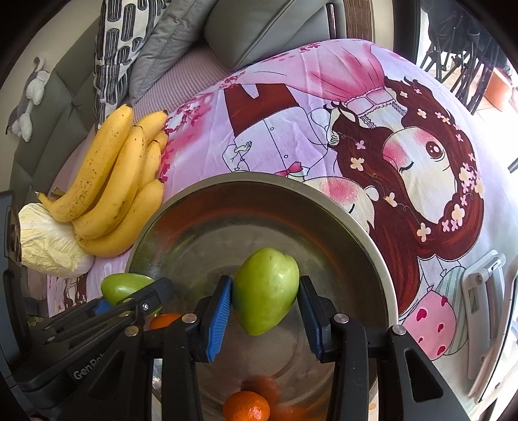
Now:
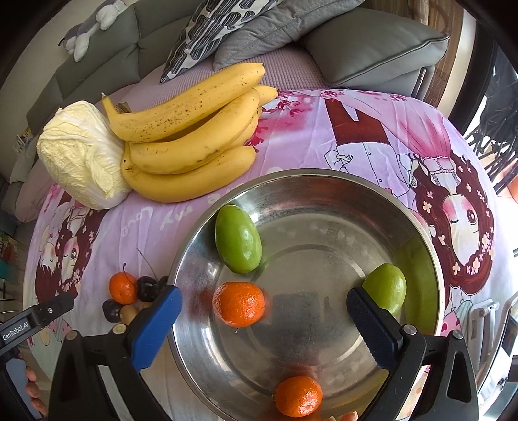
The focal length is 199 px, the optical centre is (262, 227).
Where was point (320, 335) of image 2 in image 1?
[253, 350]
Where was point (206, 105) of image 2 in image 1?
[99, 169]
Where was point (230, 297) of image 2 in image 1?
hidden
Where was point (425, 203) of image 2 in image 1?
[353, 160]
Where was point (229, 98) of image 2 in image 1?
[114, 152]
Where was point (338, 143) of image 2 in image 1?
[236, 134]
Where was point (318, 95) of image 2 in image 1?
[218, 88]
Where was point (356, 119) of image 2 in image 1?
[256, 95]
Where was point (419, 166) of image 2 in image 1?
[341, 114]
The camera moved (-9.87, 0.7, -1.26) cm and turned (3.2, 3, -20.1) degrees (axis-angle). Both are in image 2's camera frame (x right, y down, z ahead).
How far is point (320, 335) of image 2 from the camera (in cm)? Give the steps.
In image 1: (253, 350)
Lens distortion: too large to triangulate
Depth ≈ 14.6 cm
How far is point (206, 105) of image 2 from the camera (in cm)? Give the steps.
In image 1: (99, 169)
Lens distortion: too large to triangulate
Depth ≈ 16.3 cm
